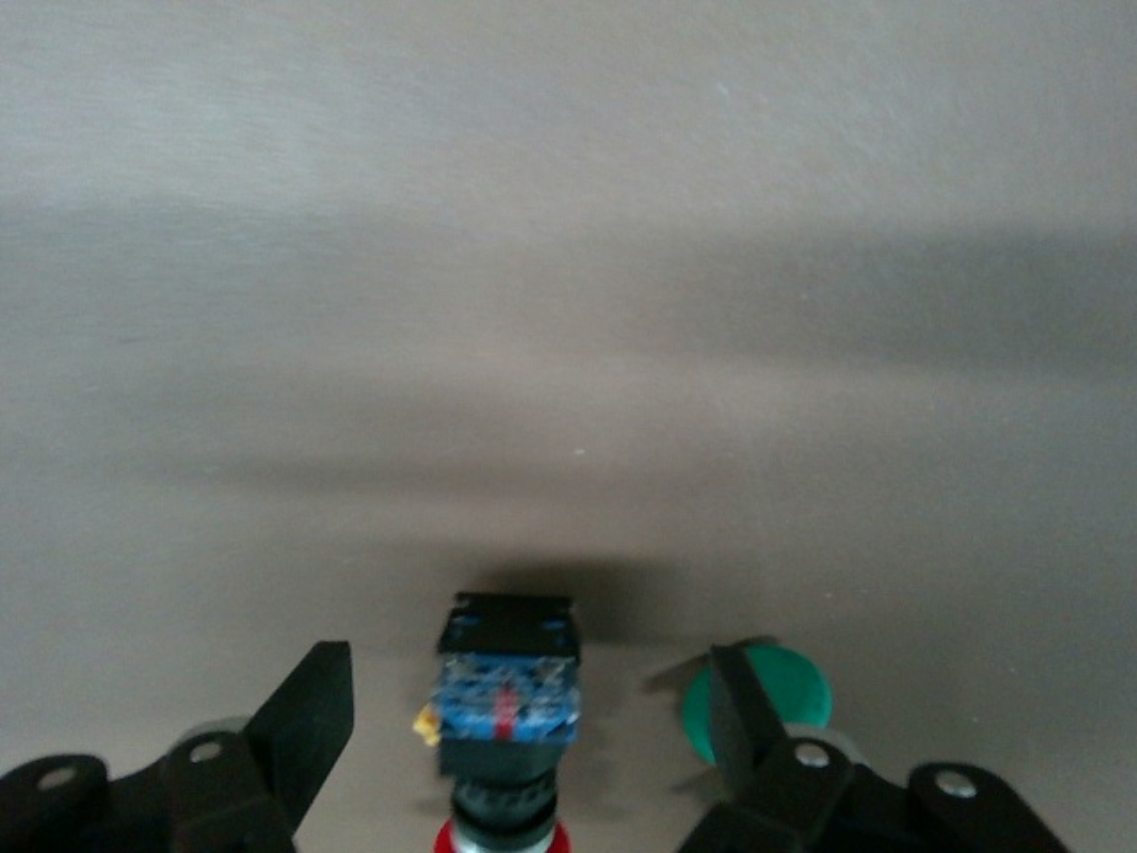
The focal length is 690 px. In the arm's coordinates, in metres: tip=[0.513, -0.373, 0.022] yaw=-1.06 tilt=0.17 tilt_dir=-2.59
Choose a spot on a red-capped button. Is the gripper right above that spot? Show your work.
Red-capped button: pixel (510, 704)
Spot straight below the gripper: (531, 689)
Offset right in the picture ≈ -0.005 m
Offset up in the picture ≈ -0.004 m
Picture right, in the arm's axes = (cos(yaw), sin(yaw)) = (cos(-1.06), sin(-1.06)) = (0.489, -0.872)
Picture up, in the arm's axes = (-sin(yaw), cos(yaw)) = (0.872, 0.489)
Move = offset right × picture right + offset up × picture up = -0.005 × (0.489, -0.872) + (-0.004) × (0.872, 0.489) = (-0.006, 0.002) m
Target = tip + move = (0.513, -0.373) + (-0.006, 0.002) = (0.507, -0.371) m
Length of the move = √((-0.006)² + 0.002²) = 0.006 m
Lined up (within 0.02 m)? 0.006 < 0.02, so yes
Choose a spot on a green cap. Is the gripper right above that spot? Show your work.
Green cap: pixel (795, 685)
Spot straight below the gripper: (531, 689)
Offset right in the picture ≈ 0.067 m
Offset up in the picture ≈ -0.007 m
Picture right, in the arm's axes = (cos(yaw), sin(yaw)) = (cos(-1.06), sin(-1.06)) = (0.489, -0.872)
Picture up, in the arm's axes = (-sin(yaw), cos(yaw)) = (0.872, 0.489)
Move = offset right × picture right + offset up × picture up = 0.067 × (0.489, -0.872) + (-0.007) × (0.872, 0.489) = (0.027, -0.062) m
Target = tip + move = (0.513, -0.373) + (0.027, -0.062) = (0.540, -0.435) m
Length of the move = √(0.027² + (-0.062)²) = 0.068 m
Lined up (within 0.02 m)? 0.068 ≥ 0.02, so no
